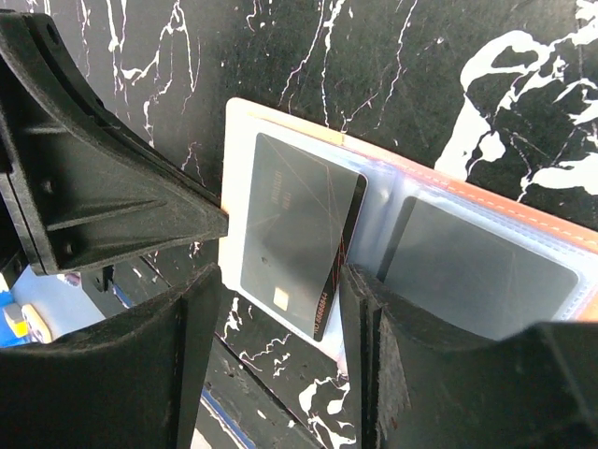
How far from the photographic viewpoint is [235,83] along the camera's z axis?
0.167m

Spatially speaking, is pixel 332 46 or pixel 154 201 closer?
pixel 332 46

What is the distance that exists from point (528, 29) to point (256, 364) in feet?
0.686

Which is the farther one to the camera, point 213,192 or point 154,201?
point 213,192

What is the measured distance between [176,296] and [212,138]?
0.352 feet

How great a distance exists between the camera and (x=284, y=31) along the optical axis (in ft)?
0.468

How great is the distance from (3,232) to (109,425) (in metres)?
0.128

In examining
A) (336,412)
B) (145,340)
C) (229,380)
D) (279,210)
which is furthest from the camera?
(229,380)

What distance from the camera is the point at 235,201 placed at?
177 millimetres

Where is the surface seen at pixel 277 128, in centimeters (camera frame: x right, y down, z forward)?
(-0.9, -4.1, 15.0)

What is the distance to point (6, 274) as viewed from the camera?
14.0 cm

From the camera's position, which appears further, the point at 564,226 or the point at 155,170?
the point at 155,170

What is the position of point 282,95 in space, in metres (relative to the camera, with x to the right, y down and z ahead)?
(-0.007, -0.055, 0.152)

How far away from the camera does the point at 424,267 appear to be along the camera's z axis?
134 millimetres

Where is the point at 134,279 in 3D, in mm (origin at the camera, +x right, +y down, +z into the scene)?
(-140, 43, 310)

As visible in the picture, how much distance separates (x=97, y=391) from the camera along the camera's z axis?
0.058 m

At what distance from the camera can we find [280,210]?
0.162 m

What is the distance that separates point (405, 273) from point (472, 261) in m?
0.025

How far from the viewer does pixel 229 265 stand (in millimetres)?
197

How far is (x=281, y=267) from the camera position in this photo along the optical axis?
173 mm

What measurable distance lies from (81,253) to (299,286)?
0.101 metres

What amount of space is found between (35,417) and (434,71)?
125 millimetres

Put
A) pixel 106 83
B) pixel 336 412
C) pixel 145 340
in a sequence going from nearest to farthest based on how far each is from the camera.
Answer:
pixel 145 340 < pixel 336 412 < pixel 106 83
